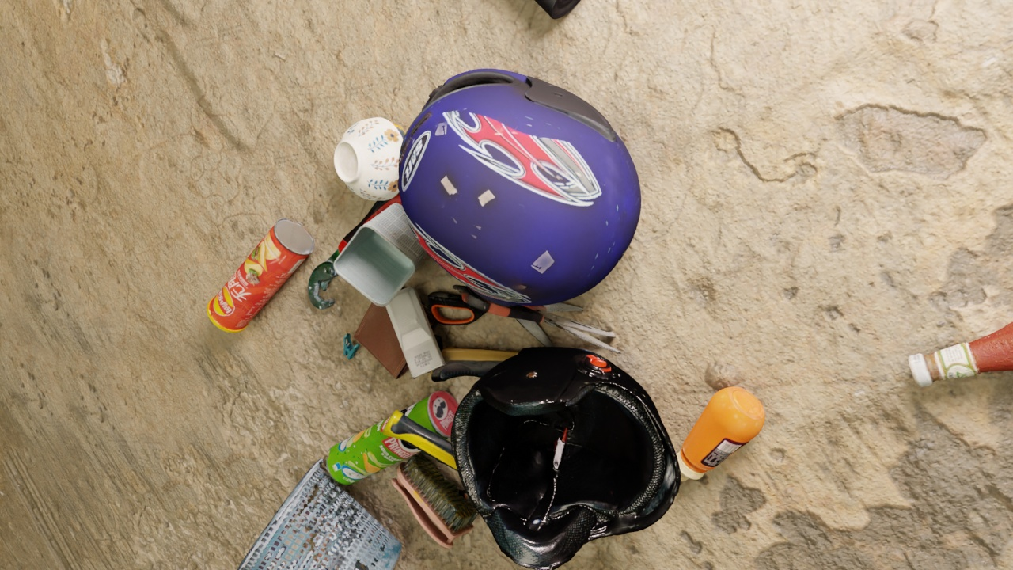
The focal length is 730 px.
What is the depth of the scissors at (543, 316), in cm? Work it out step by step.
Opposite edges: (454, 288), (614, 337)
Actual span across the view ≈ 20.8 cm
Span in pixels = √((614 − 454)² + (337 − 288)²) = 167 px
Depth = focal length × actual span / span in pixels = 730 × 20.8 / 167 = 90.9 cm
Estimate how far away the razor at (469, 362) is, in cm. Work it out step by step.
Opposite edges: (442, 354), (516, 354)
Actual span across the view ≈ 10.4 cm
Span in pixels = 516 − 442 = 74 px
Depth = focal length × actual span / span in pixels = 730 × 10.4 / 74 = 102.6 cm
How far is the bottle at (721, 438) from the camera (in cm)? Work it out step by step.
Opposite edges: (679, 465), (761, 402)
Actual span across the view ≈ 12.7 cm
Span in pixels = √((761 − 679)² + (465 − 402)²) = 103 px
Depth = focal length × actual span / span in pixels = 730 × 12.7 / 103 = 90.0 cm
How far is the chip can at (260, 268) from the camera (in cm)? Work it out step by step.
Opposite edges: (303, 226), (218, 327)
Actual span across the view ≈ 20.7 cm
Span in pixels = √((303 − 218)² + (327 − 226)²) = 132 px
Depth = focal length × actual span / span in pixels = 730 × 20.7 / 132 = 114.5 cm
